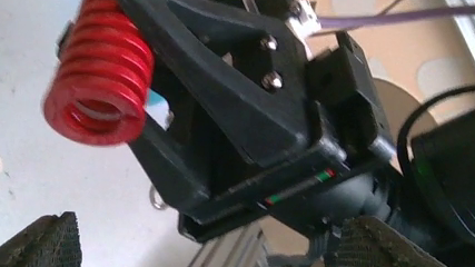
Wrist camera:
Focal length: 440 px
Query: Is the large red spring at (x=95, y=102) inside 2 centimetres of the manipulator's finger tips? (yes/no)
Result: No.
